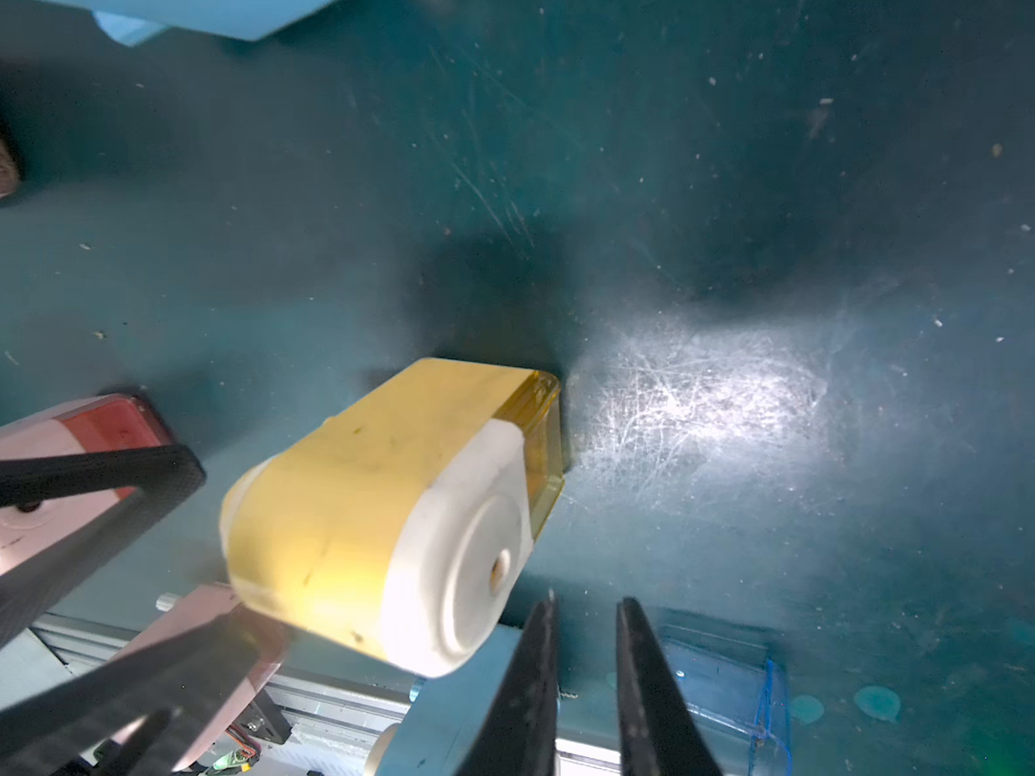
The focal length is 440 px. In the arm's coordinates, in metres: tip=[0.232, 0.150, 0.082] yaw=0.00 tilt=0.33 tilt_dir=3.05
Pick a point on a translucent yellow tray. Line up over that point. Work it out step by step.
Translucent yellow tray: pixel (544, 442)
Spot straight below the gripper: (639, 444)
Offset right in the picture: about -0.027 m
Offset up in the picture: about 0.009 m
Picture right, in the arm's axes = (cos(yaw), sin(yaw)) = (cos(0.00), sin(0.00)) = (1.000, 0.000)
Picture up, in the arm's axes = (-sin(yaw), cos(yaw)) = (0.000, 1.000)
Move = offset right * picture right + offset up * picture up = -0.027 * (1.000, 0.000) + 0.009 * (0.000, 1.000) = (-0.027, 0.009) m
New position = tip + move = (0.232, 0.150) + (-0.027, 0.009) = (0.205, 0.159) m
Length of the move = sqrt((-0.027)^2 + 0.009^2) = 0.028 m
Already lined up (within 0.02 m)? 0.028 >= 0.02, so no
